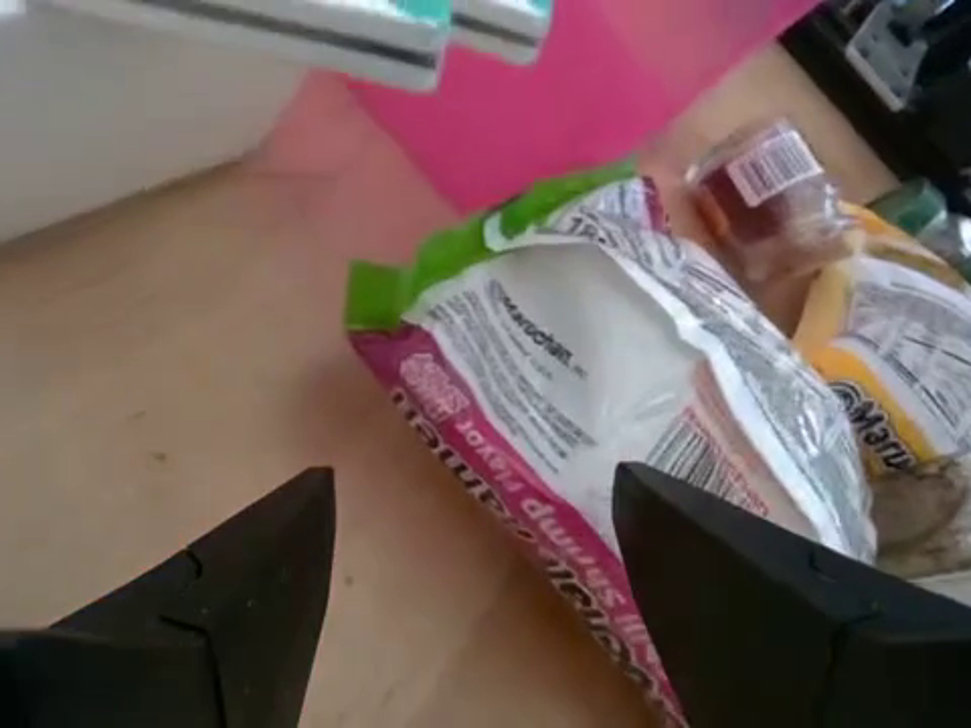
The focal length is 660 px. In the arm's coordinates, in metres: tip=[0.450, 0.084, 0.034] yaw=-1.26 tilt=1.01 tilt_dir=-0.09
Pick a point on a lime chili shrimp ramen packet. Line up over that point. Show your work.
Lime chili shrimp ramen packet: at (573, 352)
Spot straight below the gripper: (375, 536)
Offset right in the image ≈ 0.019 m
Offset up in the image ≈ 0.027 m
Image right, in the arm's axes = (cos(yaw), sin(yaw)) = (cos(-1.26), sin(-1.26)) = (0.306, -0.952)
Image up, in the arm's axes = (-sin(yaw), cos(yaw)) = (0.952, 0.306)
Move = offset right × image right + offset up × image up = 0.019 × (0.306, -0.952) + 0.027 × (0.952, 0.306) = (0.032, -0.010) m
Target = tip + move = (0.450, 0.084) + (0.032, -0.010) = (0.482, 0.074) m
Distance to move = √(0.032² + (-0.010)²) = 0.034 m
Lined up before moving (within 0.02 m)? 0.034 ≥ 0.02, so no
